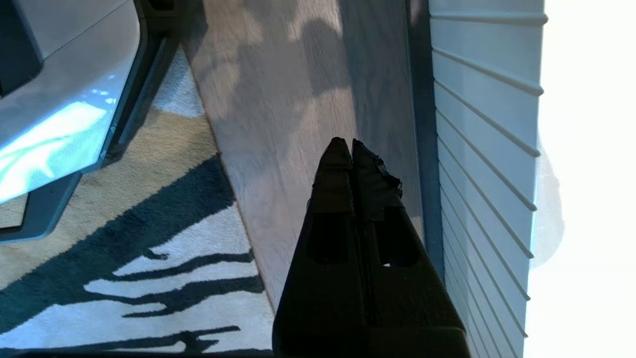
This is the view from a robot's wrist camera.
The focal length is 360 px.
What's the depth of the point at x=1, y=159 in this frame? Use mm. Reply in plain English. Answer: 335 millimetres from the camera.
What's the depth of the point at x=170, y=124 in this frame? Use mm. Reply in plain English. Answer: 563 millimetres from the camera.
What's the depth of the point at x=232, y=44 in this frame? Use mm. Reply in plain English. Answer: 511 millimetres from the camera.
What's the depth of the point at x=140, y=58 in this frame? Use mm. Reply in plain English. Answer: 288 millimetres from the camera.
